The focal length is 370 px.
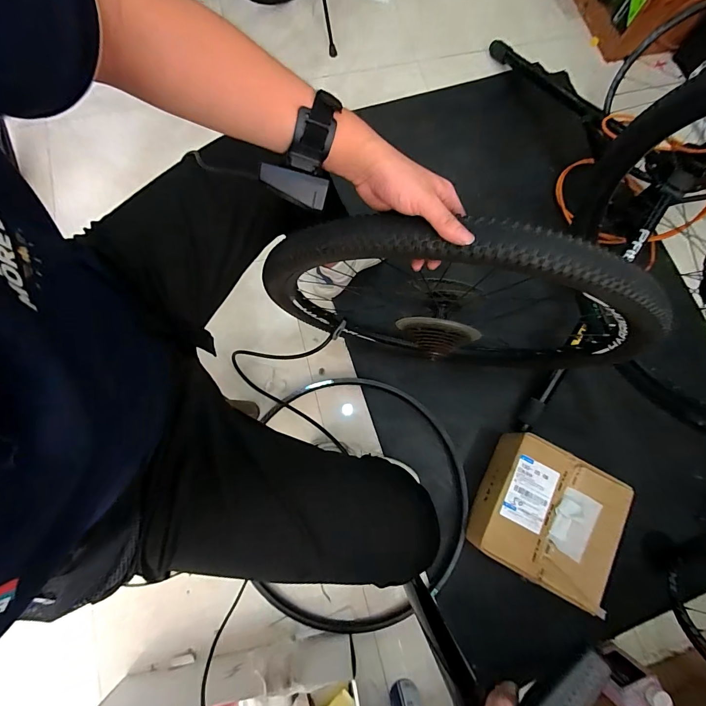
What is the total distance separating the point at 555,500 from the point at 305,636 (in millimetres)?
629

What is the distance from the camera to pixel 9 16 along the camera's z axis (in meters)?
0.187

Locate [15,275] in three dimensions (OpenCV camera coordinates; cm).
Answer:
(-18.2, -4.2, 19.5)

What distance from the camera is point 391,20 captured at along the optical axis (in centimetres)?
137.5

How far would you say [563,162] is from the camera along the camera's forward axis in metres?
1.142

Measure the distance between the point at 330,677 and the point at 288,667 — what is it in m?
0.083

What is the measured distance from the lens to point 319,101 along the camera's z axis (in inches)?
12.37

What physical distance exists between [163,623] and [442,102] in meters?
1.748

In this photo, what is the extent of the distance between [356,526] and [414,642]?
628 millimetres

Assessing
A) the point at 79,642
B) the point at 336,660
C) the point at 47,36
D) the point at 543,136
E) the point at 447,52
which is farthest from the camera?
the point at 447,52

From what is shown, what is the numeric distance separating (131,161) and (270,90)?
1170mm

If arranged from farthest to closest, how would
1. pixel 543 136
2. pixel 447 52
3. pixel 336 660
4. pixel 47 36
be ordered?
pixel 447 52
pixel 543 136
pixel 336 660
pixel 47 36

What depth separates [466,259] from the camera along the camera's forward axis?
377 mm

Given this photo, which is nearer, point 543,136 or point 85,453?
point 85,453

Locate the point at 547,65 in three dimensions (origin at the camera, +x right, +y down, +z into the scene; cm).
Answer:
(72.7, -107.4, 132.7)

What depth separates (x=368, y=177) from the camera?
0.356 meters

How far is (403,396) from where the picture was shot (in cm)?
96.0

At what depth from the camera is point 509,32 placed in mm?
1330

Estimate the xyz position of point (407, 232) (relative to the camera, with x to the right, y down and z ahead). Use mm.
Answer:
(58, -127, 380)

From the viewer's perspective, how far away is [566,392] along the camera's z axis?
1.025 meters

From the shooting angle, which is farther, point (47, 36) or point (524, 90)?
point (524, 90)

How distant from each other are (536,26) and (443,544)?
1.831 meters
